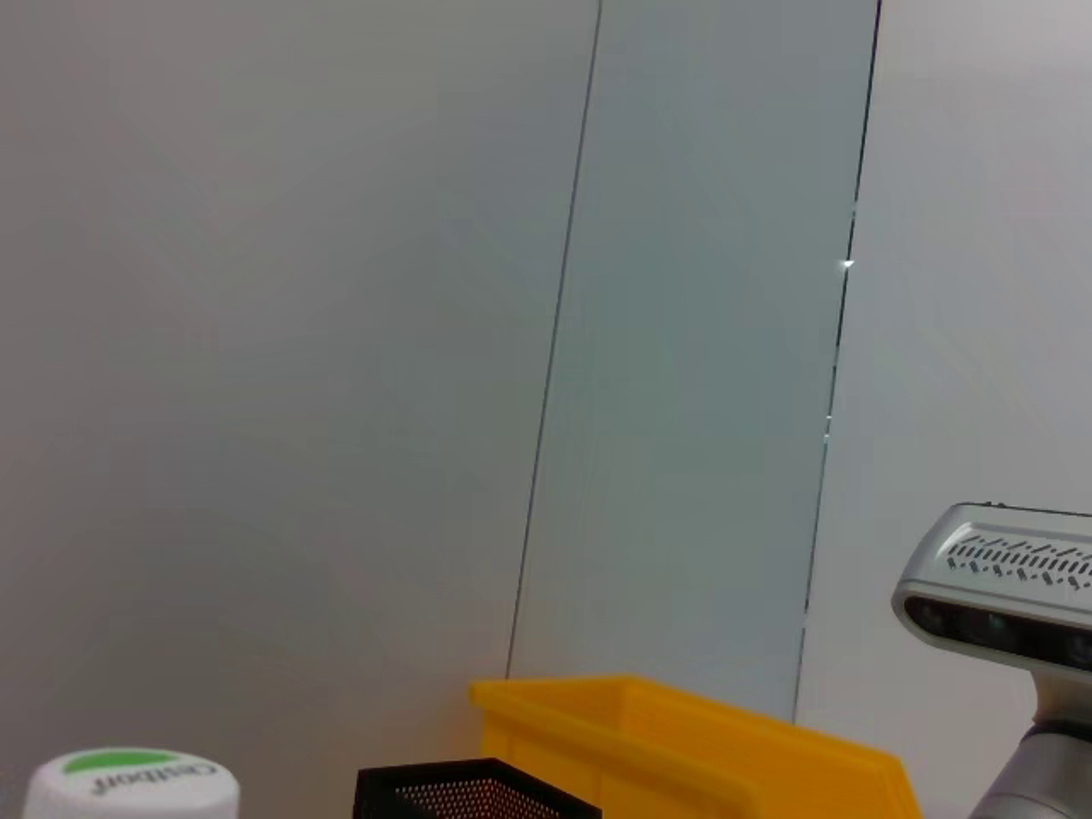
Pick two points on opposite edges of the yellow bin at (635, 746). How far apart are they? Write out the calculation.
Real size ≈ 20.5 cm
Edge pixels: (483, 748), (867, 748)
Size in the image = 867 - 483 = 384 px
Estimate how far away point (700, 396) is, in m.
0.797
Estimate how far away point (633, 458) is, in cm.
73.5
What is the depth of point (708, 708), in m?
0.621
